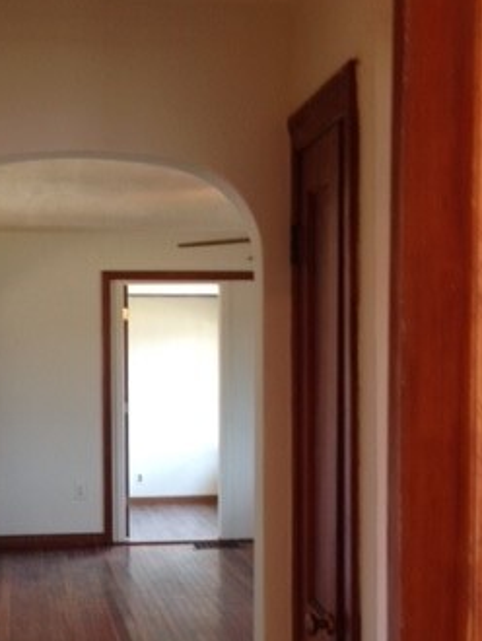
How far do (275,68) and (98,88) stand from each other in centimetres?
47

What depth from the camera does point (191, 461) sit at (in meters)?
10.2

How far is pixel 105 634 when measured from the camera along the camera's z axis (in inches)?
206

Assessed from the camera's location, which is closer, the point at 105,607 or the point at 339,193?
the point at 339,193

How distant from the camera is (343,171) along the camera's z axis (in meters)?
2.12

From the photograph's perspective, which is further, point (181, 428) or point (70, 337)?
point (181, 428)

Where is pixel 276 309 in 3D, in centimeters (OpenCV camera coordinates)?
(9, -3, 258)

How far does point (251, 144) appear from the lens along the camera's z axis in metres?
2.59

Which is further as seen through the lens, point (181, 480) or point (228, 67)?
point (181, 480)

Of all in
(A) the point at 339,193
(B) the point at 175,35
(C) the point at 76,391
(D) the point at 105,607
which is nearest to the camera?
(A) the point at 339,193

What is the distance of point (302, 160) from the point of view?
2.49 metres

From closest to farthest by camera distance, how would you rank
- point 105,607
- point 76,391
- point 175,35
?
point 175,35
point 105,607
point 76,391

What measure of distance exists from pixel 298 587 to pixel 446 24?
1783mm

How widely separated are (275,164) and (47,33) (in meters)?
0.67

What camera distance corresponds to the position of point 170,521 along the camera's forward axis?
8.83 metres

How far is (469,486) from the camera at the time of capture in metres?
0.96

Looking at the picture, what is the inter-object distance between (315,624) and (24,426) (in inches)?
209

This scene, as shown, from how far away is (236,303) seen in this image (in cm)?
775

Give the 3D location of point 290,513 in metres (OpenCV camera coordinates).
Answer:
(0.13, 0.52, 2.53)

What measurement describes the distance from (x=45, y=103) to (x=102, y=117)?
0.48 ft

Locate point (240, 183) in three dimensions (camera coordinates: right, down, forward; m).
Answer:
(-0.01, -0.36, 2.58)

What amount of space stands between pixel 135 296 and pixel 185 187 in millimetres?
4812

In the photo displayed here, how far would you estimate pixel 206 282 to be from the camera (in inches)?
300
